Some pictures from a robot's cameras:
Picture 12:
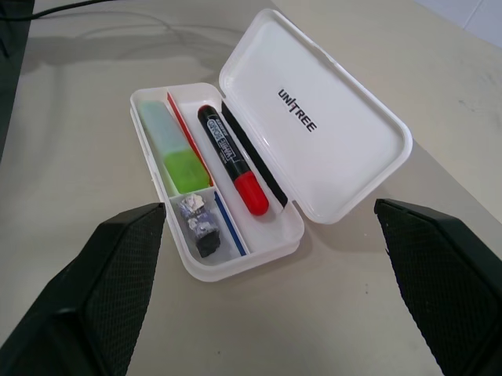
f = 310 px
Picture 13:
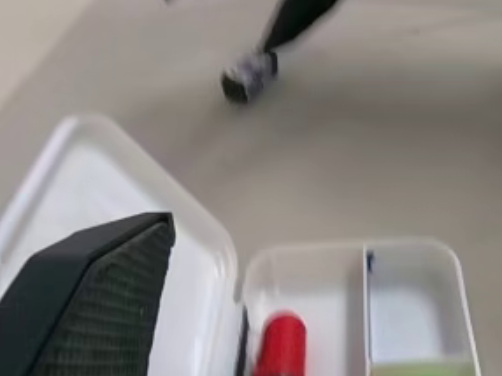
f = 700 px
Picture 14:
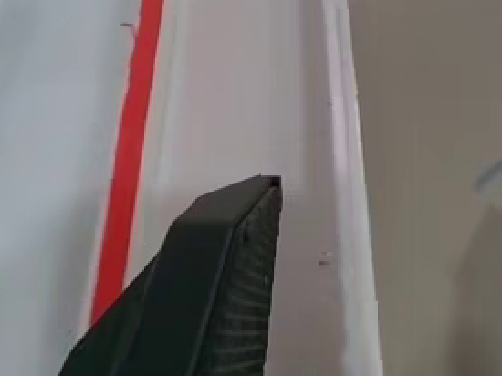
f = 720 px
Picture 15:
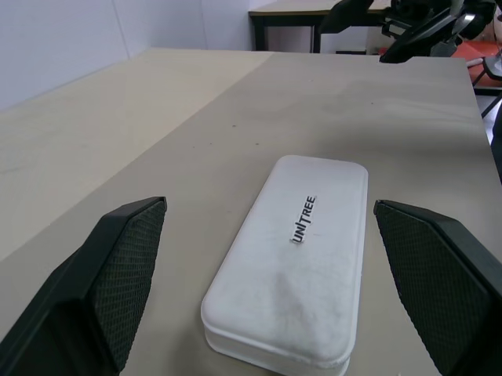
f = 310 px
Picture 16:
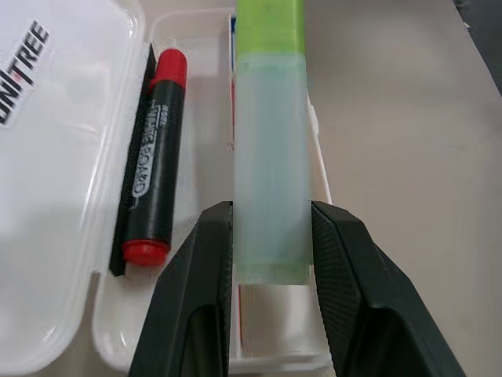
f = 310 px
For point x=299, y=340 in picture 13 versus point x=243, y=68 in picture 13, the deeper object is point x=243, y=68 in picture 13.
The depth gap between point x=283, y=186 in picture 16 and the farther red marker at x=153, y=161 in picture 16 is 0.035 m.
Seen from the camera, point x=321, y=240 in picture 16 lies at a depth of 0.082 m.
